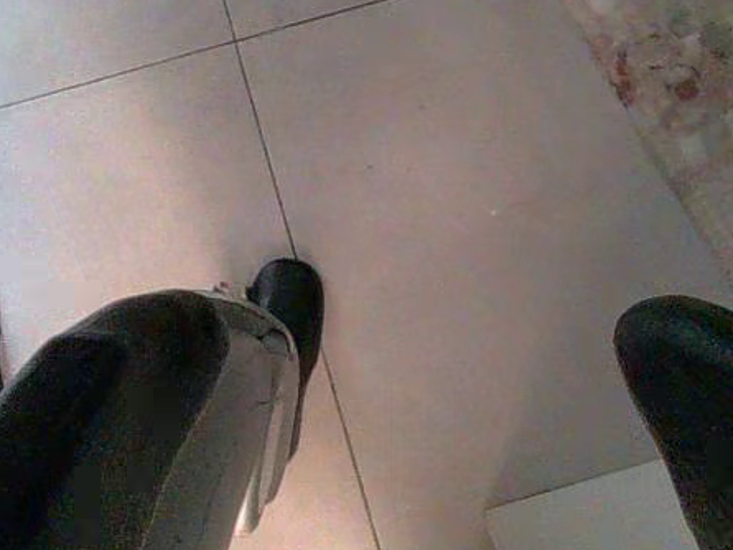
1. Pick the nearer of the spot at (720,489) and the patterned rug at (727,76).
spot at (720,489)
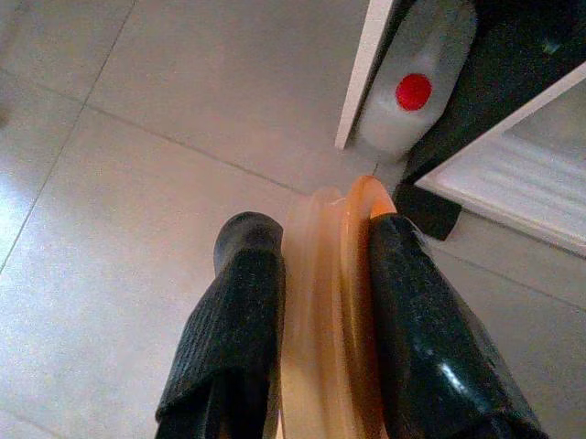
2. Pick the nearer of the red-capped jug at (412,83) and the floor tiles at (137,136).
red-capped jug
